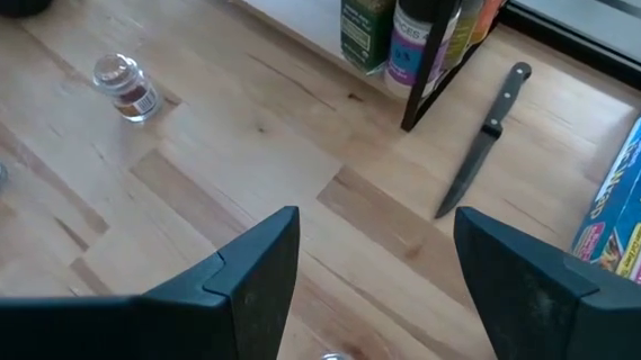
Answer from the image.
> Was the camera aimed too far right to have the jar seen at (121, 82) centred? Answer in JSON.
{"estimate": "yes"}
> With the camera turning leftward, would whatever is at the centre of the current view leave the shot later or earlier than the jar? Answer in JSON.
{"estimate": "earlier"}
